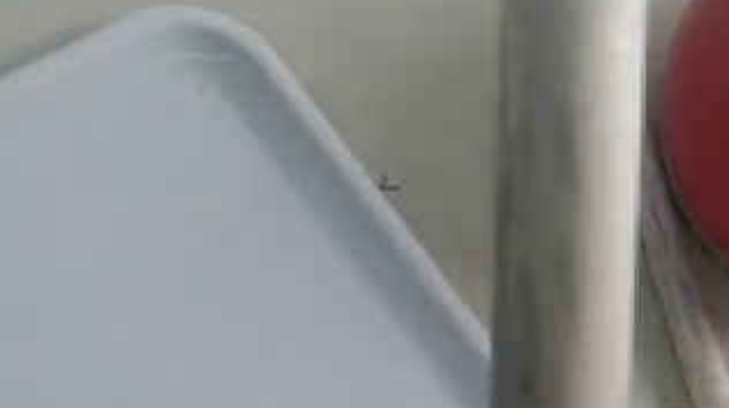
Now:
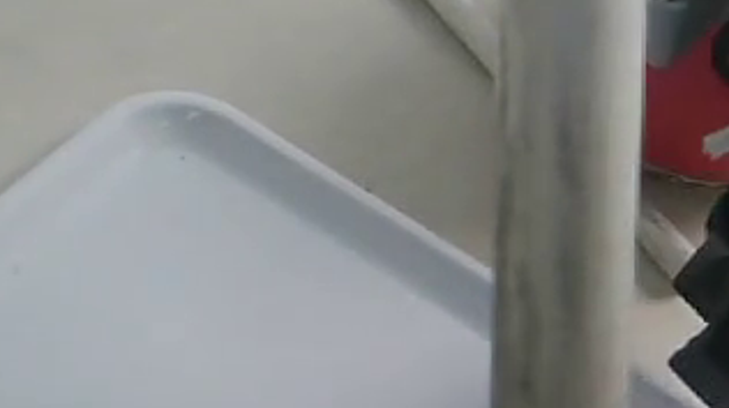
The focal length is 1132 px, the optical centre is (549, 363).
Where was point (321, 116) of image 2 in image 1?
[375, 86]
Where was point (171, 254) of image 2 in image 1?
[147, 209]
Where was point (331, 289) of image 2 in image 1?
[303, 300]
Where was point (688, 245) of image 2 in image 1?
[715, 366]
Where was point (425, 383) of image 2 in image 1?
out of view
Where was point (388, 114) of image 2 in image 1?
[450, 104]
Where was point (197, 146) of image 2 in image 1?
[222, 87]
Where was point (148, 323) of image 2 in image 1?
[93, 284]
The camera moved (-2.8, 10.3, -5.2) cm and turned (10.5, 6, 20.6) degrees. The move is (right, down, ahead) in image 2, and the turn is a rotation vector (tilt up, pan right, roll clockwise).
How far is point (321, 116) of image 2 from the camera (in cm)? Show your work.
Same point in image 1: (375, 86)
Lens distortion: small
Corrected for the turn = (375, 86) rotated by (-10.5, -6, -20.6) degrees = (208, 390)
Disparity in y = 390 - 116 = 274 px
Pixels from centre = 390 - 363 = 27 px
Depth = (focal length * move down - pixels from centre * move ahead) / disparity = (1132 * 10.3 - 27 * (-5.2)) / 274 = (11659.6 - (-140.4)) / 274 = 11800 / 274 = 43.1 cm
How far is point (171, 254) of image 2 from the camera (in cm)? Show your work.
Same point in image 1: (147, 209)
Lens distortion: small
Corrected for the turn = (147, 209) rotated by (-10.5, -6, -20.6) degrees = (16, 591)
Disparity in y = 591 - 254 = 337 px
Pixels from centre = 591 - 363 = 228 px
Depth = (focal length * move down - pixels from centre * move ahead) / disparity = (1132 * 10.3 - 228 * (-5.2)) / 337 = (11659.6 - (-1185.6)) / 337 = 12845.2 / 337 = 38.1 cm
